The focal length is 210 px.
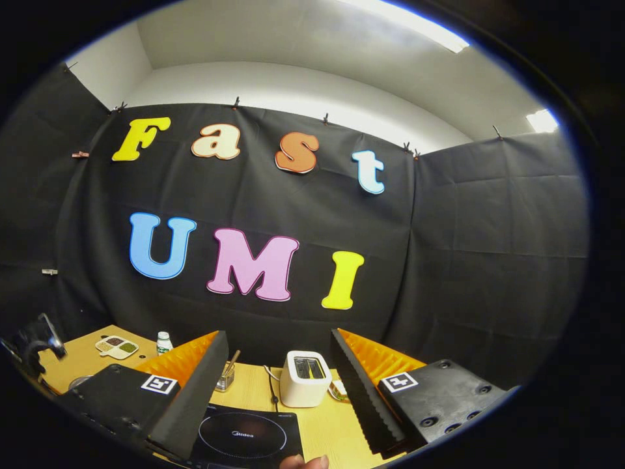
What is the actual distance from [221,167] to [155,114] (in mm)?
617

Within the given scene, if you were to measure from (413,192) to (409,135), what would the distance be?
738mm

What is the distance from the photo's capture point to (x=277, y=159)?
39.45 inches

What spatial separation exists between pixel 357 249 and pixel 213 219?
71.0 cm

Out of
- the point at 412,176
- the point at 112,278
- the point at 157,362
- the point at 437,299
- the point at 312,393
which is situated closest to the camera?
the point at 157,362

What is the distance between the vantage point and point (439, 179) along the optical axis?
1.075m

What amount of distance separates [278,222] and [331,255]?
305mm

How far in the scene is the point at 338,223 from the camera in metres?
1.025

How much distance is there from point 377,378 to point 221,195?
97.7cm

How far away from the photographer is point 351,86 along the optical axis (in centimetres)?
148.8

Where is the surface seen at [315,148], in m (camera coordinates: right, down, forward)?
(0.031, -0.540, 1.070)

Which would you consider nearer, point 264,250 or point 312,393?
point 312,393

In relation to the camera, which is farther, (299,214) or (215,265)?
(299,214)

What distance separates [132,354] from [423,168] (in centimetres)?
192.7

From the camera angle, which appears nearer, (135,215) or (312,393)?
(312,393)

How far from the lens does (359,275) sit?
1011 millimetres

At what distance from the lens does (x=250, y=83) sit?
1114mm

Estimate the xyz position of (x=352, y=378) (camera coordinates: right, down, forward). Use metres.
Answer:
(0.026, 0.087, 0.087)

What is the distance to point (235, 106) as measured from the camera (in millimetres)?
940

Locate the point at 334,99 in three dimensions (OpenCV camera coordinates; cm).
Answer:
(23.5, -122.4, 134.9)

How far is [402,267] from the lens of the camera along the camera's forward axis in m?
1.102

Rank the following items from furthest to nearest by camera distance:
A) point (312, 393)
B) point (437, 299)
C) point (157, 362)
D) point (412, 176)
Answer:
point (412, 176), point (437, 299), point (312, 393), point (157, 362)

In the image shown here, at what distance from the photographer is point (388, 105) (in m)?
1.592
